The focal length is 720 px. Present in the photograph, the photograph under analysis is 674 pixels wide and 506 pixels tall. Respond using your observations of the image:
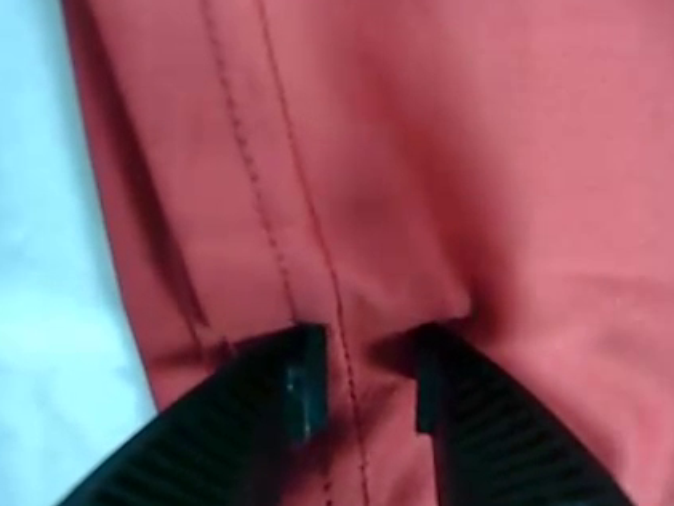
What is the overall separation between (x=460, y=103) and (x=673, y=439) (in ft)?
0.274

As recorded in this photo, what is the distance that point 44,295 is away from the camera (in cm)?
12.0

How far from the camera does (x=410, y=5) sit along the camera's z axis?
0.100 m

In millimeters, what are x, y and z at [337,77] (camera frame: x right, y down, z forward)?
(0, -26, 105)

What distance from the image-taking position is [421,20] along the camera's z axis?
101 millimetres

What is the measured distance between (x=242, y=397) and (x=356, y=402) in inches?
1.26

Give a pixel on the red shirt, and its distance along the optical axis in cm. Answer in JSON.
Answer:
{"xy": [517, 103], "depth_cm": 10.6}

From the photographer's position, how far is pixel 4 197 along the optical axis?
0.111 m

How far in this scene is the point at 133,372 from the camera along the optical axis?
128 millimetres

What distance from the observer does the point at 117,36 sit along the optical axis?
0.097m

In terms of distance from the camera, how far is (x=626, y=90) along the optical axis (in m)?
0.108

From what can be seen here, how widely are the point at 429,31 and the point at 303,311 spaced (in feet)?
0.163

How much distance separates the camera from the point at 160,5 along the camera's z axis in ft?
0.316

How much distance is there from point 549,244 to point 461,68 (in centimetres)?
3.3

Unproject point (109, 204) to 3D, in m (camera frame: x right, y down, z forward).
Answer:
(-0.034, -0.007, 0.108)

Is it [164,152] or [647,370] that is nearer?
[164,152]

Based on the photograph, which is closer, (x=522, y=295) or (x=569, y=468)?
(x=569, y=468)

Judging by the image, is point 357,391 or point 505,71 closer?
point 505,71
